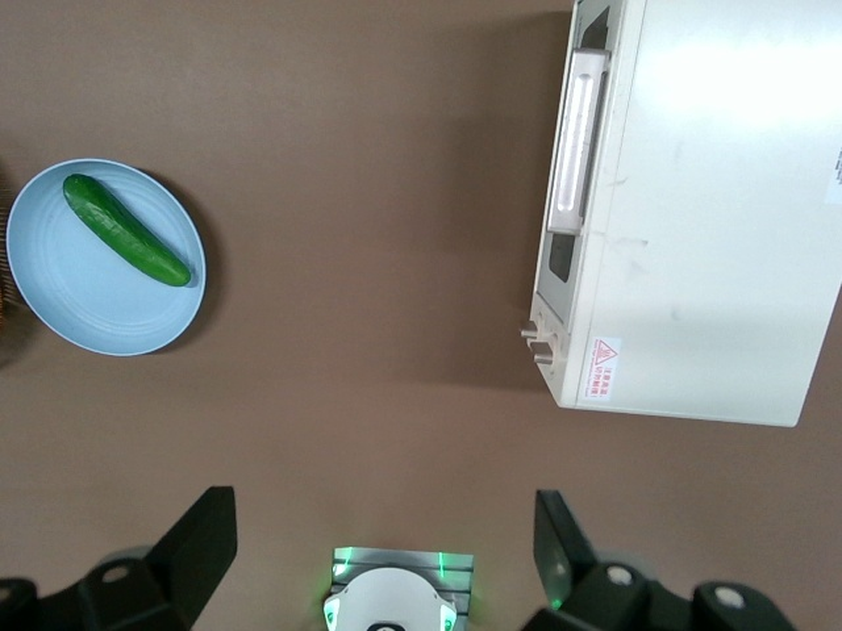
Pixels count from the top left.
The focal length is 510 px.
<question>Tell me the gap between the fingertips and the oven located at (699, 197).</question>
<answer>approximately 33.3 cm</answer>
